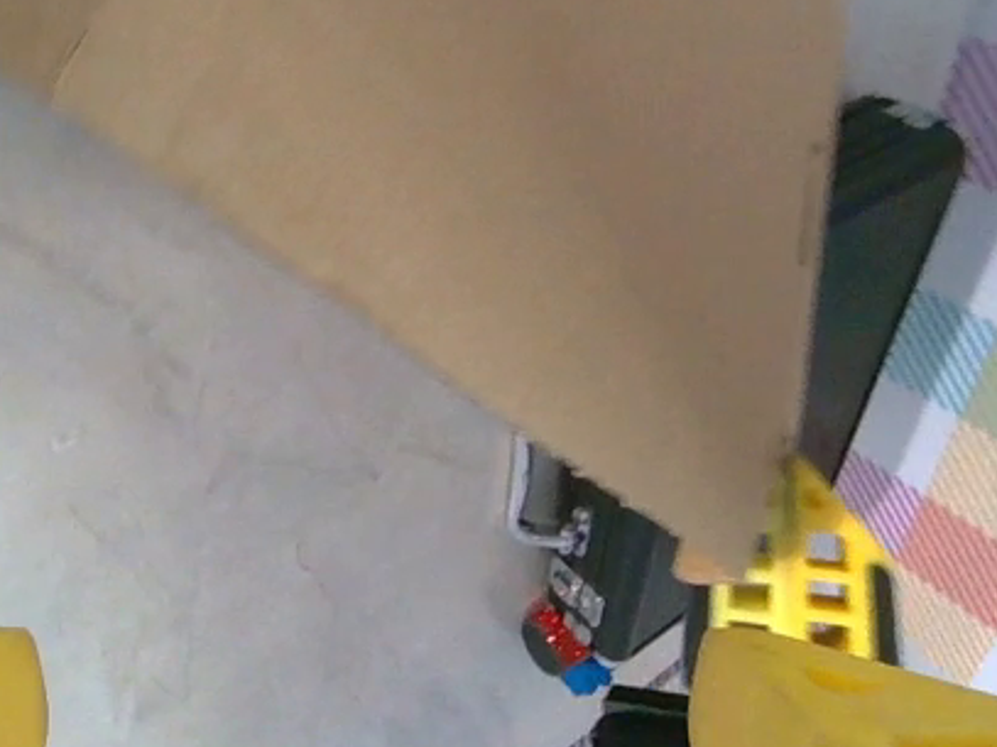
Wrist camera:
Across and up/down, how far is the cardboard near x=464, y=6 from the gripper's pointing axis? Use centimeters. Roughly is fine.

Right: 2 cm, then up: 5 cm.

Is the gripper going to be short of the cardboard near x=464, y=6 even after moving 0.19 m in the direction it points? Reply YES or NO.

NO.

